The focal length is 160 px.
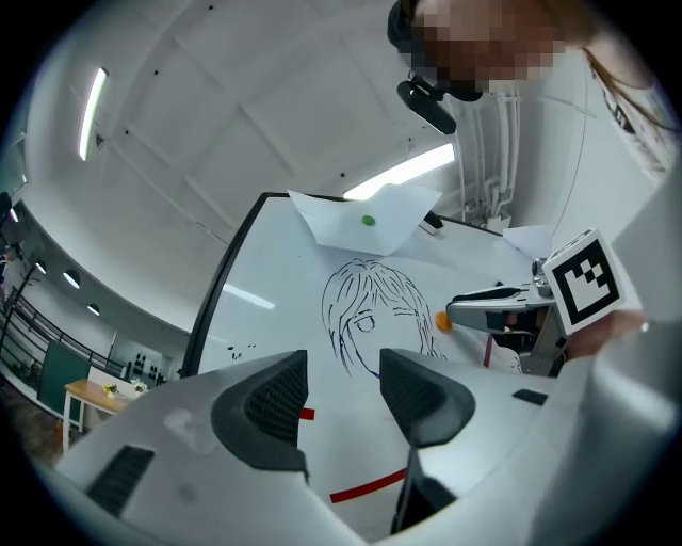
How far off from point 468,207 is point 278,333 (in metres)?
2.474

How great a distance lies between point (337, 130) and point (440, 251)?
2196 millimetres

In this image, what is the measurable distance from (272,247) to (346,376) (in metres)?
0.216

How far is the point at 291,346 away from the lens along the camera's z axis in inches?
6.26

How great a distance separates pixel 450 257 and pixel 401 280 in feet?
0.572

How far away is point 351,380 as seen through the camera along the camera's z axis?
0.481ft

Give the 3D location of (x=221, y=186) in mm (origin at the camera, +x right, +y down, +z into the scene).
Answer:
(-1884, -1325, 1932)

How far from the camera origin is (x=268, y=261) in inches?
9.00

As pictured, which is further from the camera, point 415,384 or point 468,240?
point 468,240

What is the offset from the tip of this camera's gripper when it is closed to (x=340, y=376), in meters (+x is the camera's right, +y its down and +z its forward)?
(-0.012, 0.053, 0.037)

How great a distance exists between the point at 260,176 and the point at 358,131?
4.845 ft

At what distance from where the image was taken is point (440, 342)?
0.189m

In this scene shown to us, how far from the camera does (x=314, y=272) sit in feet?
0.760

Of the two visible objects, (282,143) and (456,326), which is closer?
(456,326)

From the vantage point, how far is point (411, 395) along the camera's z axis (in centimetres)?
6.5

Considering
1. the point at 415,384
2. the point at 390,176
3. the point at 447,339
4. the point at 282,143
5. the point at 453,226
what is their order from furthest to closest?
the point at 282,143, the point at 390,176, the point at 453,226, the point at 447,339, the point at 415,384

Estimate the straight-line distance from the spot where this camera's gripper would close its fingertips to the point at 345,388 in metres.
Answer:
0.069

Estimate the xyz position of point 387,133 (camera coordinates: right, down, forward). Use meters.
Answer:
(0.557, -1.810, 1.678)

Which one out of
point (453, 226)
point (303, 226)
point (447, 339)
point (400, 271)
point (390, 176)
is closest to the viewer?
point (447, 339)

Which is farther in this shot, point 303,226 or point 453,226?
point 453,226

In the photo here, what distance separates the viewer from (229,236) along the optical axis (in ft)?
8.574

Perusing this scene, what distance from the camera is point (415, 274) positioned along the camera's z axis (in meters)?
0.267

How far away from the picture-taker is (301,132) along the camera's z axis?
1.616m

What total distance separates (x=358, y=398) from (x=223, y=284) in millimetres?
215

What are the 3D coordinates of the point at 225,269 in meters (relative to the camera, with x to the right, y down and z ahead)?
(-0.173, -0.005, 0.204)

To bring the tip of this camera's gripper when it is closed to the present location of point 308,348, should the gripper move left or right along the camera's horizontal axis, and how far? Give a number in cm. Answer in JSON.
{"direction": "left", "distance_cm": 4.6}

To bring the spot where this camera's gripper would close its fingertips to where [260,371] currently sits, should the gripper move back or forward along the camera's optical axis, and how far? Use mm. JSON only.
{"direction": "back", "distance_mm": 51}
